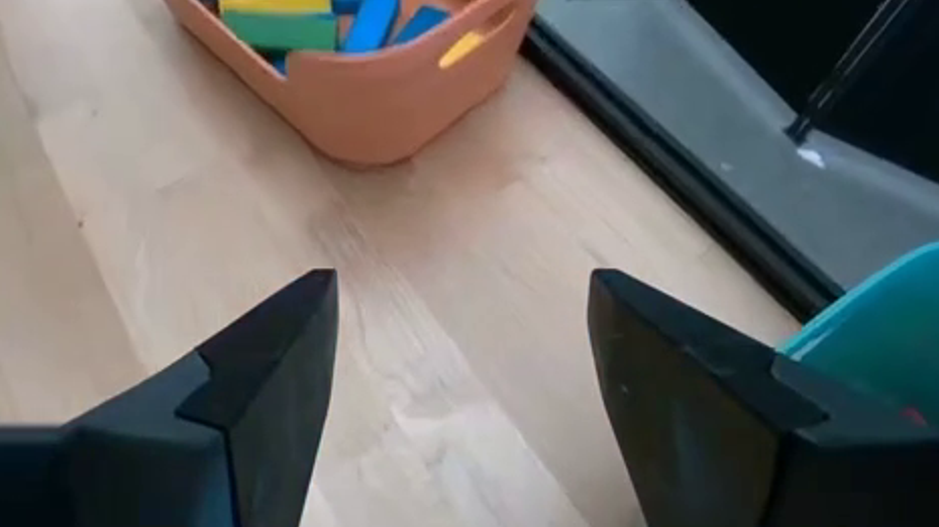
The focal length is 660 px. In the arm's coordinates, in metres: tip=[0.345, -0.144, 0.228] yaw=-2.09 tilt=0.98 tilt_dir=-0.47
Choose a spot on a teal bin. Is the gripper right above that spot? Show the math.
Teal bin: at (929, 338)
Going straight down, the gripper lands at: (462, 516)
Error right in the picture: about 0.197 m
Error up in the picture: about 0.057 m
Picture right, in the arm's axes = (cos(yaw), sin(yaw)) = (cos(-2.09), sin(-2.09)) = (-0.496, -0.868)
Picture up, in the arm's axes = (-sin(yaw), cos(yaw)) = (0.868, -0.496)
Move = error right * picture right + error up * picture up = 0.197 * (-0.496, -0.868) + 0.057 * (0.868, -0.496) = (-0.048, -0.199) m
Target = tip + move = (0.345, -0.144) + (-0.048, -0.199) = (0.297, -0.343) m
Distance to move = sqrt((-0.048)^2 + (-0.199)^2) = 0.205 m
Lined up (within 0.02 m)? 0.205 >= 0.02, so no
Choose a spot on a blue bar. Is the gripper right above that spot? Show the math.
Blue bar: at (382, 5)
Going straight down, the gripper lands at: (462, 516)
Error right in the picture: about -0.041 m
Error up in the picture: about 0.315 m
Picture right, in the arm's axes = (cos(yaw), sin(yaw)) = (cos(-2.09), sin(-2.09)) = (-0.496, -0.868)
Picture up, in the arm's axes = (-sin(yaw), cos(yaw)) = (0.868, -0.496)
Move = error right * picture right + error up * picture up = -0.041 * (-0.496, -0.868) + 0.315 * (0.868, -0.496) = (0.294, -0.121) m
Target = tip + move = (0.345, -0.144) + (0.294, -0.121) = (0.639, -0.265) m
Distance to move = sqrt(0.294^2 + (-0.121)^2) = 0.318 m
Lined up (within 0.02 m)? 0.318 >= 0.02, so no
